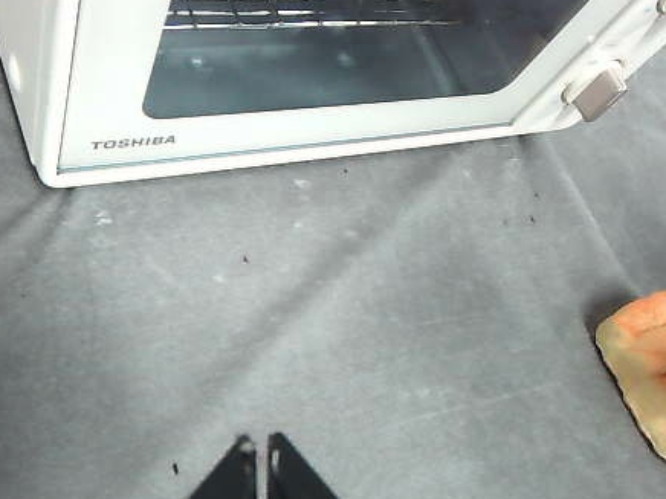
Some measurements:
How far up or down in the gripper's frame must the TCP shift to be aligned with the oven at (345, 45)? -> 0.063 m up
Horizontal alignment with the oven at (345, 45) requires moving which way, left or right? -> right
